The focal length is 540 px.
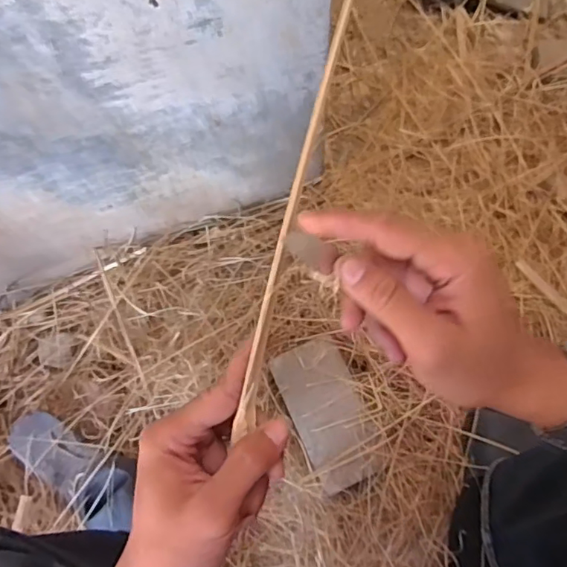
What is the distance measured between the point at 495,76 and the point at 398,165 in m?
0.247

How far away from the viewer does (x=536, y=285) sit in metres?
0.813

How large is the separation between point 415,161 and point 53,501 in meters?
0.813

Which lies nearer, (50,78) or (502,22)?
(50,78)

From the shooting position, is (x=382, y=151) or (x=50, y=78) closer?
(x=50, y=78)

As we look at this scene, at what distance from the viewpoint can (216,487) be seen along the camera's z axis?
287 millimetres

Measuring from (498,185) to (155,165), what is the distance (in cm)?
56.6

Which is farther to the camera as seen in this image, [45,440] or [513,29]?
[513,29]

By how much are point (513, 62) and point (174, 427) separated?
3.167ft

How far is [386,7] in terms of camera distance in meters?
1.098

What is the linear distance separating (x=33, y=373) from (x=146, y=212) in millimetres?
334

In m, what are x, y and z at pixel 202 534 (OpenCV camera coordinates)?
(-0.043, 0.131, 0.284)

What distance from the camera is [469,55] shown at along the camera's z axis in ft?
3.421

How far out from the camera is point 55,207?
0.729 metres

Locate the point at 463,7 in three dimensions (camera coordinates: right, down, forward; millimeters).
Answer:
(354, -542, 1068)

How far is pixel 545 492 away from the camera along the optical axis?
1.822 ft

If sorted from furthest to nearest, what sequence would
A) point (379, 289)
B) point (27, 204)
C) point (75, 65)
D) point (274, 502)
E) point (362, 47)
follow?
point (362, 47) > point (274, 502) > point (27, 204) > point (75, 65) > point (379, 289)

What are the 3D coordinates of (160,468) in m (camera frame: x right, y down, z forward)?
(-0.068, 0.103, 0.302)

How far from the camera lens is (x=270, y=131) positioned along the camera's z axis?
0.753m

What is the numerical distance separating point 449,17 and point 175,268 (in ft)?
2.423

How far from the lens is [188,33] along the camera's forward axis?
0.553 metres

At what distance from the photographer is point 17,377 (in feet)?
2.943

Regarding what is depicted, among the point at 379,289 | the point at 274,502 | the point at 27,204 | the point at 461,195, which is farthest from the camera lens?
the point at 461,195
